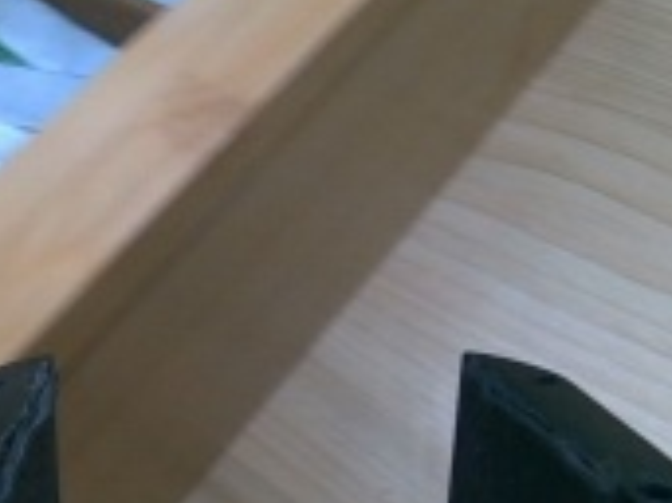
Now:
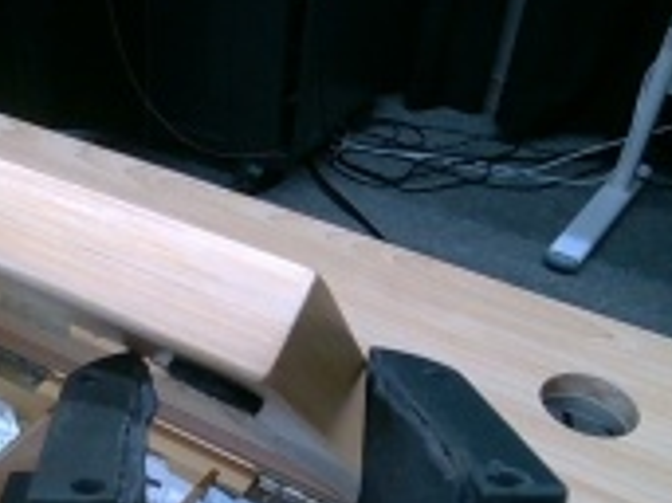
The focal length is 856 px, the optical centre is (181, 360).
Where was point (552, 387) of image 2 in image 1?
out of view
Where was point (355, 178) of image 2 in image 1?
out of view
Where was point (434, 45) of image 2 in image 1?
out of view
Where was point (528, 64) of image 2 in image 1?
out of view
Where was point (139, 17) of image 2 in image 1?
out of view
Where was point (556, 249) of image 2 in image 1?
out of view
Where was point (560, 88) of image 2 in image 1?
out of view
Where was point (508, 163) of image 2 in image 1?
out of view
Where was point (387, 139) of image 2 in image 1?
out of view
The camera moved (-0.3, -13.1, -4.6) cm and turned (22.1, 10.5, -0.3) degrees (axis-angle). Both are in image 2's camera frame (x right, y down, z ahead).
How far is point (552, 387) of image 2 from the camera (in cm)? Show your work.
Same point in image 1: out of view, so can't triangulate
Depth by eye ≈ 45.7 cm
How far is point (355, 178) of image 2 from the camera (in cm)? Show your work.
Same point in image 1: out of view, so can't triangulate
Depth by eye ≈ 189.8 cm
